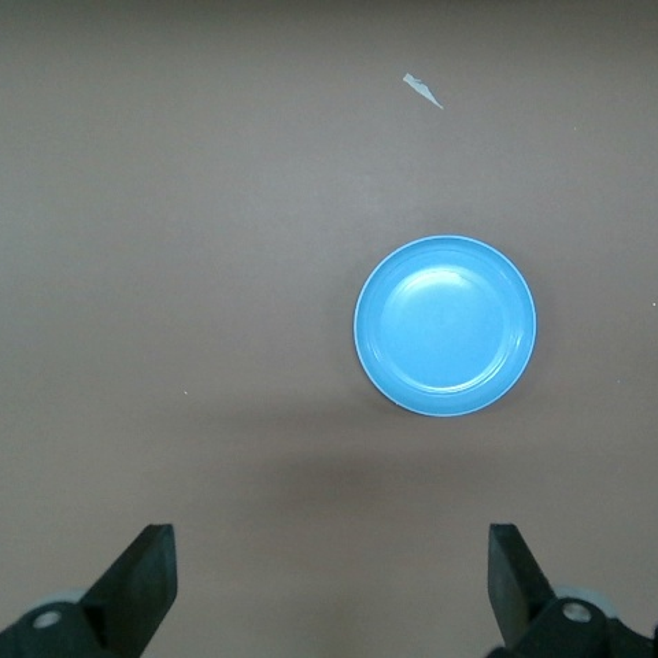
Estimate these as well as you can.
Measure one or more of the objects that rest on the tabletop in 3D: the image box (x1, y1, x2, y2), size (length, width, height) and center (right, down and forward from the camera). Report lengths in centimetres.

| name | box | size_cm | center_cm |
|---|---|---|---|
| blue plate | [354, 236, 536, 417] | [19.2, 19.0, 2.0] | [12.7, -0.3, 58.1] |

